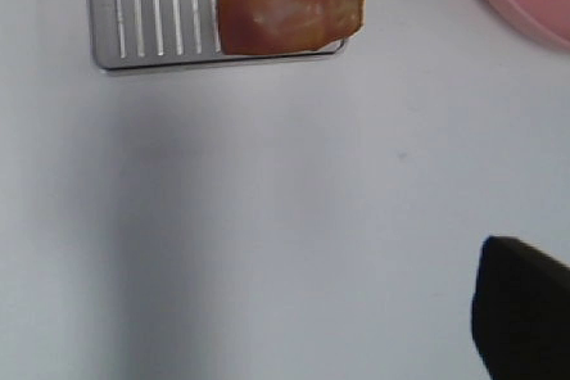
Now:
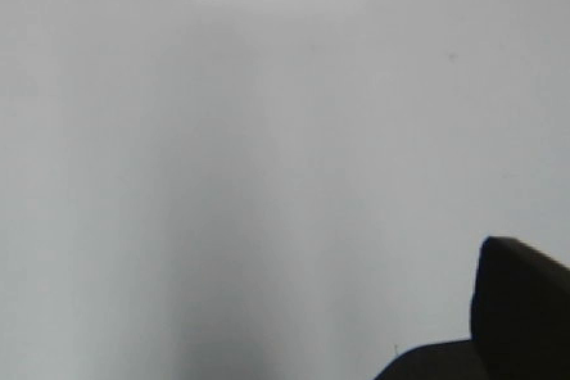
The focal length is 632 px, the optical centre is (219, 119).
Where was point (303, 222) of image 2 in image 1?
[226, 356]
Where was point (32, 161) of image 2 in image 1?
out of view
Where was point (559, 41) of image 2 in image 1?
[516, 144]
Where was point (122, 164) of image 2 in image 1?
[28, 295]
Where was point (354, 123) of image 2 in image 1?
[291, 241]
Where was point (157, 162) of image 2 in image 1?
[68, 291]
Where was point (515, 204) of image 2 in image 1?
[441, 329]
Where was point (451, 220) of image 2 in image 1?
[376, 348]
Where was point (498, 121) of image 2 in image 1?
[439, 237]
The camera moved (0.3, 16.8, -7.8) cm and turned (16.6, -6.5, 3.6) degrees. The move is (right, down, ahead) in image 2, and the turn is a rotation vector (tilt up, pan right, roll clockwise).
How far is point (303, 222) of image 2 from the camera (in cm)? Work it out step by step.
Same point in image 1: (226, 356)
Lens distortion: small
Corrected for the turn = (226, 356) rotated by (-16.6, 6.5, -3.6) degrees = (330, 598)
Disparity in y = 598 - 222 = 376 px
Pixels from centre = 598 - 119 = 479 px
Depth = (focal length · move down - pixels from centre · move ahead) / disparity = (632 · 16.8 - 479 · (-7.8)) / 376 = (10617.6 - (-3736.2)) / 376 = 14353.8 / 376 = 38.2 cm
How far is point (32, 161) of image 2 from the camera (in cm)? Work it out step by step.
Same point in image 1: out of view, so can't triangulate
Estimated depth ≈ 38.6 cm
